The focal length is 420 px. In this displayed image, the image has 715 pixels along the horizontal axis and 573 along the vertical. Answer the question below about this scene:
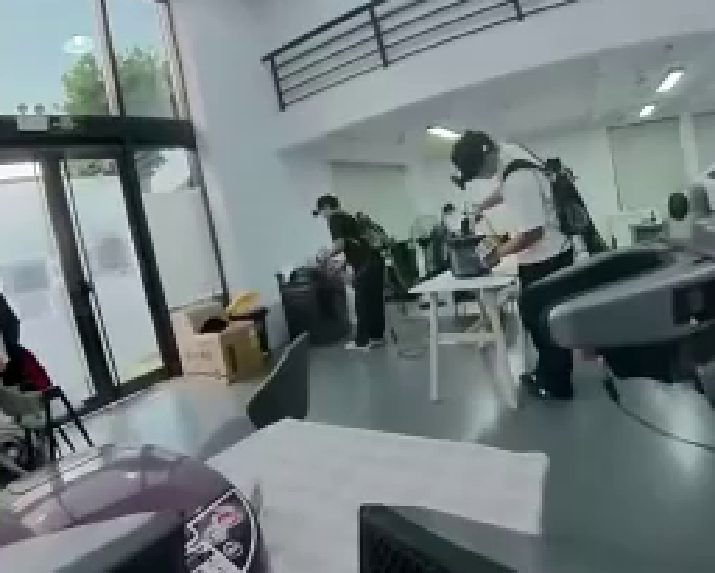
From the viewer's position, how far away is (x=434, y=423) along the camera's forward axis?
2415mm

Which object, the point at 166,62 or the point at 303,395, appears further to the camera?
the point at 166,62

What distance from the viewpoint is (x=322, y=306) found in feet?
14.48

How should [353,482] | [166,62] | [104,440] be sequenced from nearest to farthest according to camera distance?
[353,482] → [104,440] → [166,62]

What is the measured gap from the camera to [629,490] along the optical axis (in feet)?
5.05

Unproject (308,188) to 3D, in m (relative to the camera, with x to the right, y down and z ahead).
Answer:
(-0.658, -1.374, 5.810)

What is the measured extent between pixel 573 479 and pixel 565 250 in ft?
4.00

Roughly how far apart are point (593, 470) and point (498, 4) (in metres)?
4.22

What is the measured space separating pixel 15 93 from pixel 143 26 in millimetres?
1911

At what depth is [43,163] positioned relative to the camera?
2.98 metres

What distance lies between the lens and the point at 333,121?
16.333 feet

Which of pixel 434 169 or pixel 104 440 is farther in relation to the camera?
pixel 434 169

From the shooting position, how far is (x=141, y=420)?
3.01m

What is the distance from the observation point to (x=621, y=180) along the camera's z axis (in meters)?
7.27

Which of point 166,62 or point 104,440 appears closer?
point 104,440

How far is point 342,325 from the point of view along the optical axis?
470.1 cm

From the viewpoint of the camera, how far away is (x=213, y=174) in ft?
14.51

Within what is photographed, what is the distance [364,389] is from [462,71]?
3367 millimetres

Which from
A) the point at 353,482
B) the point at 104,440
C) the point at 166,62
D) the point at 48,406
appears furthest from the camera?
the point at 166,62

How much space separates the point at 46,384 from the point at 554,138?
848.3 centimetres

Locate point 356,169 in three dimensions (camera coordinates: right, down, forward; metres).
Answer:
(0.008, -1.951, 6.958)

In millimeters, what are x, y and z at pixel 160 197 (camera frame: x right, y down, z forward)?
(-2051, -976, 4093)

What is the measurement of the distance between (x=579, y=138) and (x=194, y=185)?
21.913 feet
